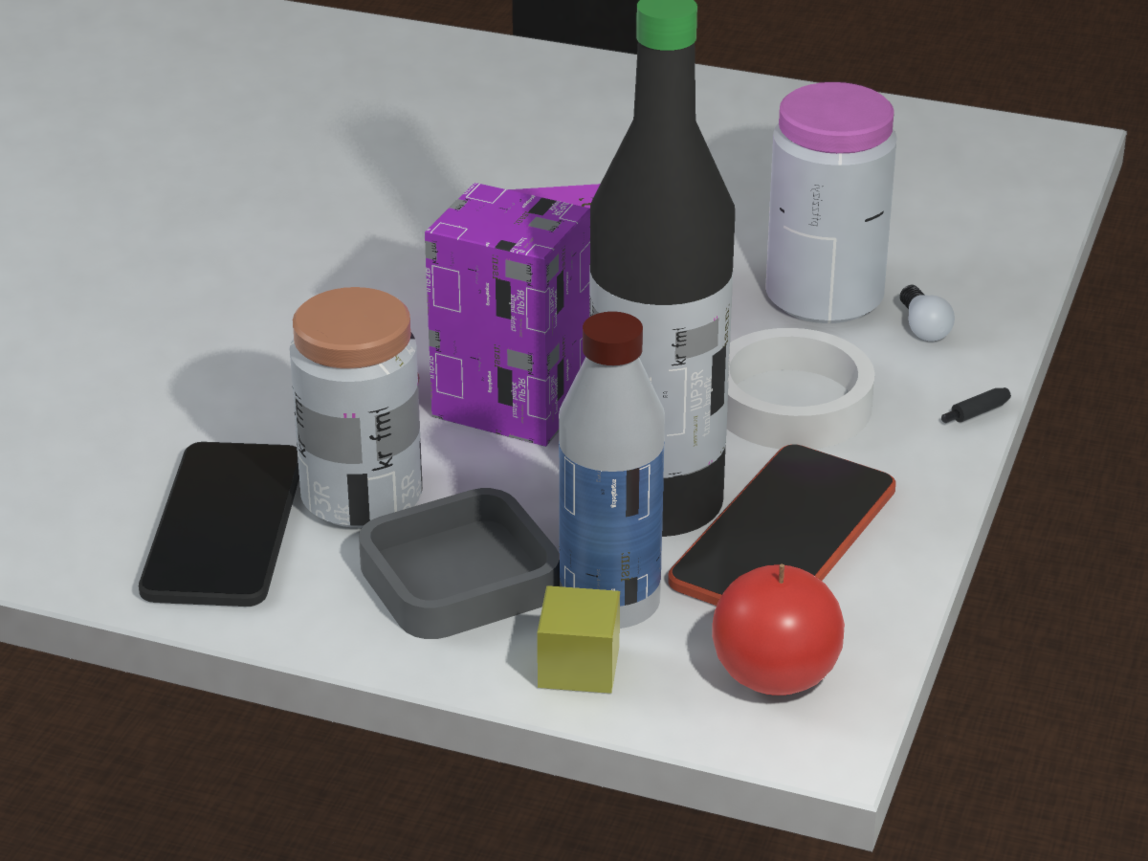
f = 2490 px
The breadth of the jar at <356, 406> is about 0.07 meters.
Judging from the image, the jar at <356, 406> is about 0.13 meters long.
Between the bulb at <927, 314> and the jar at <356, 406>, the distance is 0.39 meters.
